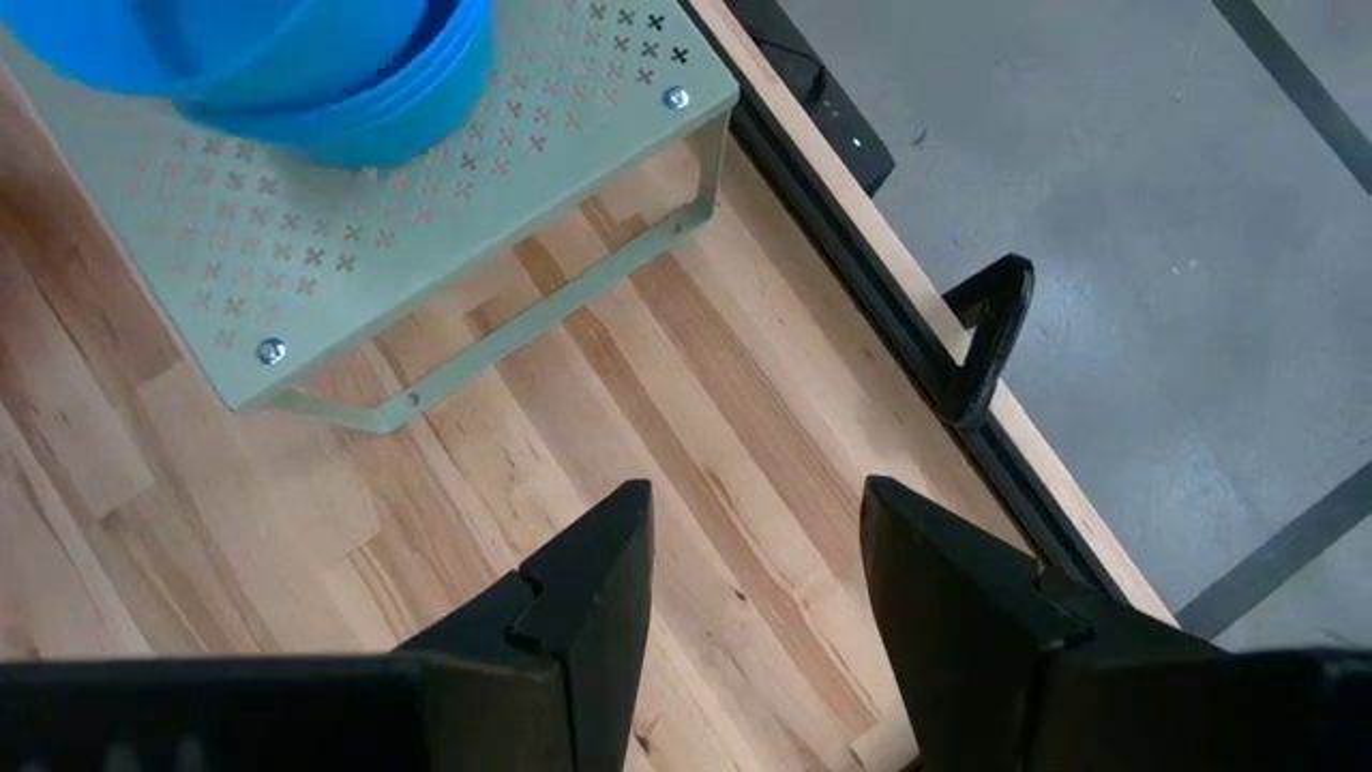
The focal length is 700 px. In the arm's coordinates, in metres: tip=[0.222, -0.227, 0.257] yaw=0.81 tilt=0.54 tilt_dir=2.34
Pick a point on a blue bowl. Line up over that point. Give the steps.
Blue bowl: pixel (183, 63)
Where the gripper would land: (703, 510)
Error right in the image ≈ -0.140 m
Error up in the image ≈ 0.111 m
Image right, in the arm's axes = (cos(yaw), sin(yaw)) = (cos(0.81), sin(0.81)) = (0.689, 0.724)
Image up, in the arm's axes = (-sin(yaw), cos(yaw)) = (-0.724, 0.689)
Move = error right × image right + error up × image up = -0.140 × (0.689, 0.724) + 0.111 × (-0.724, 0.689) = (-0.177, -0.025) m
Goal = tip + move = (0.222, -0.227) + (-0.177, -0.025) = (0.045, -0.252) m
Distance to move = √((-0.177)² + (-0.025)²) = 0.179 m
Lined up already (within 0.02 m)? 0.179 ≥ 0.02, so no
